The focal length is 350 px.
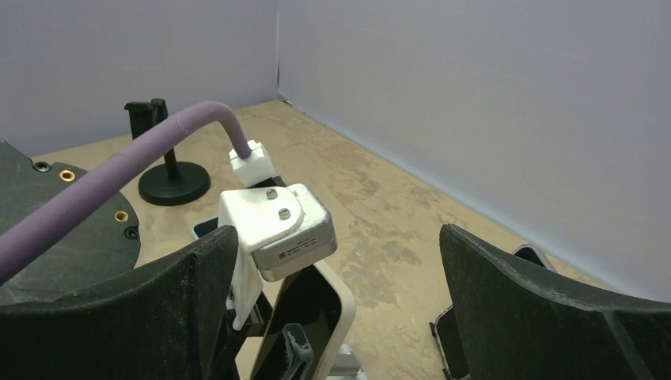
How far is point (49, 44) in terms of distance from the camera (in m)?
0.573

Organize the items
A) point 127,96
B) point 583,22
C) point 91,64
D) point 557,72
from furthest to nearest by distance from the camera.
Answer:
point 127,96 → point 91,64 → point 557,72 → point 583,22

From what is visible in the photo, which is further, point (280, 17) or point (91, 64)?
point (280, 17)

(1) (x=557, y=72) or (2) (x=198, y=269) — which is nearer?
(2) (x=198, y=269)

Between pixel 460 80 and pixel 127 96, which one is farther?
pixel 127 96

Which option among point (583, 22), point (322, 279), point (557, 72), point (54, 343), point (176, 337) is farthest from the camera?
point (557, 72)

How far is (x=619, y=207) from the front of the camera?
1.592 ft

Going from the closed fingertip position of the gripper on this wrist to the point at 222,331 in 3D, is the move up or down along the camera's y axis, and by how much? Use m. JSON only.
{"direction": "down", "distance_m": 0.054}

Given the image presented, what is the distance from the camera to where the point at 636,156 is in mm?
452

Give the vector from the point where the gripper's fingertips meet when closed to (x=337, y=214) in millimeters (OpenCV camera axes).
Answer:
(-6, 15, 423)

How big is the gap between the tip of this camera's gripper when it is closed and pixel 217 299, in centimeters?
5.5

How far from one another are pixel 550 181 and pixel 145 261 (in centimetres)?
60.4

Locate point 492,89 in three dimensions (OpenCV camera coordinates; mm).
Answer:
(243, -171, 552)

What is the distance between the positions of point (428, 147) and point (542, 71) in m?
0.234

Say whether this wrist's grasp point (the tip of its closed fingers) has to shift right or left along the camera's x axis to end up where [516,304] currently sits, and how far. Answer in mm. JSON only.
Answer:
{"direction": "right", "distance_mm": 45}

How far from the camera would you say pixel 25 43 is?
55.3 cm

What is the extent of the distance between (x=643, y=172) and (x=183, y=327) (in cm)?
57.5

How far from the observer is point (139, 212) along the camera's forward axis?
1.722 feet

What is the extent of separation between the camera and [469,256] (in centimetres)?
11.6

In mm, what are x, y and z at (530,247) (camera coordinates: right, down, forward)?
(177, 48, 321)

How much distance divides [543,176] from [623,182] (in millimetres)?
101

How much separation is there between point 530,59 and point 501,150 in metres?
0.146

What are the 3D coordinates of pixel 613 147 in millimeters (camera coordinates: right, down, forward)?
(373, -66, 466)

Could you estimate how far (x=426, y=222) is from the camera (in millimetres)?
581

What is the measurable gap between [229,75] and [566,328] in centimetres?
88.6

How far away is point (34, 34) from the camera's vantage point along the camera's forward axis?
555 millimetres

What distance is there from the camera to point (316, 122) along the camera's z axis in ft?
2.764
